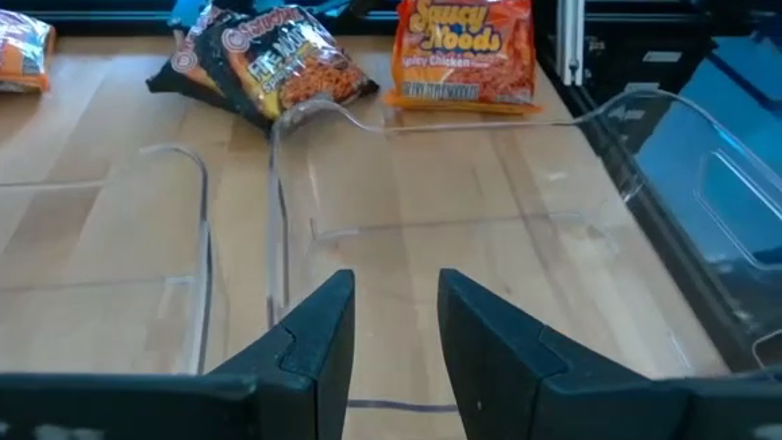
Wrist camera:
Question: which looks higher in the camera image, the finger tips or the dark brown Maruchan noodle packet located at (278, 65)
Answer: The dark brown Maruchan noodle packet located at (278, 65).

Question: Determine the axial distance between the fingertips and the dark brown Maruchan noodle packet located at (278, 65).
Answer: 29.4 cm.

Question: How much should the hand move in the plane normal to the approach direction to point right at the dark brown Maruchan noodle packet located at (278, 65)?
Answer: Left: 7.5 cm, up: 4.4 cm.

